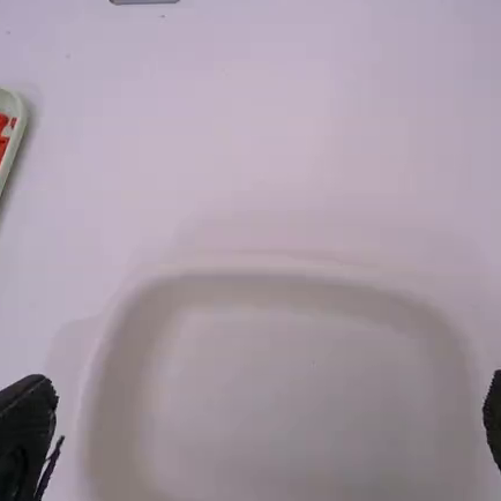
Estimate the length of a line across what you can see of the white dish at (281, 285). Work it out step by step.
Physical size ≈ 18.5 cm
Opposite edges: (86, 389), (472, 389)
Size in pixels = 472 − 86 = 386 px
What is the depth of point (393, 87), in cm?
30.9
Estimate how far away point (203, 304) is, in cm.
26.0
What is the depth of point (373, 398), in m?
0.23
